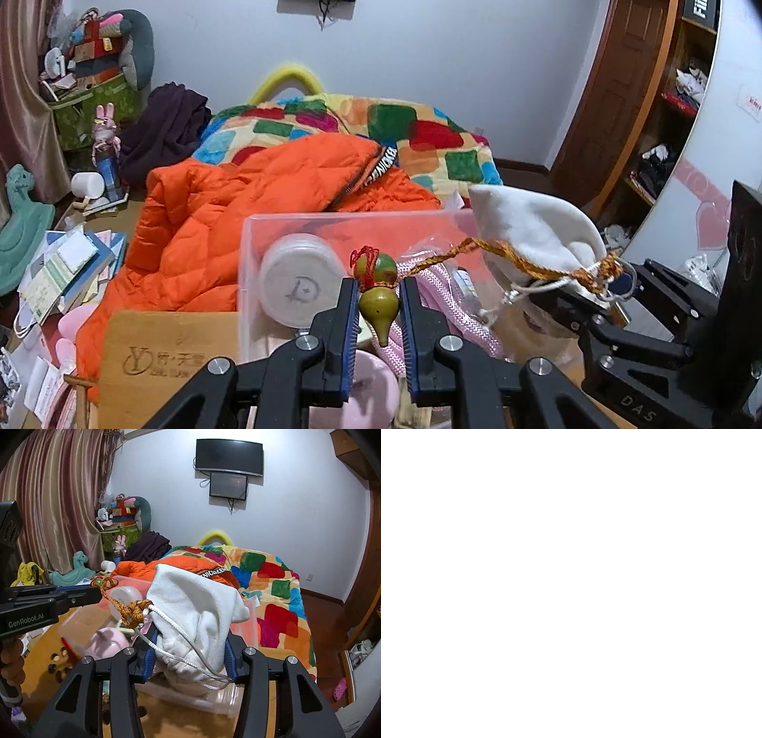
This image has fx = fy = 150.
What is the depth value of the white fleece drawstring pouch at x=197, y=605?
around 4.5 inches
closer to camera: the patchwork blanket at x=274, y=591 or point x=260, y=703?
point x=260, y=703
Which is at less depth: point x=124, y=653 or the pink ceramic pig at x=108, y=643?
point x=124, y=653
